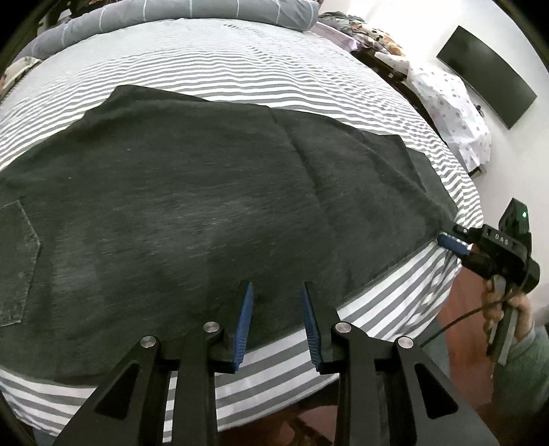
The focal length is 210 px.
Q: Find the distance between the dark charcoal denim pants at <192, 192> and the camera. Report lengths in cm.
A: roughly 15.0 centimeters
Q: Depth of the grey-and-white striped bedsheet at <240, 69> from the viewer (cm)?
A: roughly 26.2 centimeters
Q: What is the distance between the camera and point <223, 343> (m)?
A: roughly 0.067 meters
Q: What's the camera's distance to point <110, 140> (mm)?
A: roughly 140 millimeters
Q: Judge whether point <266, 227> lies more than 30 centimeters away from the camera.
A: nope
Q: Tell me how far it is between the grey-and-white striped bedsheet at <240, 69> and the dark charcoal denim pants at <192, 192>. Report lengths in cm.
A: roughly 25.7 centimeters
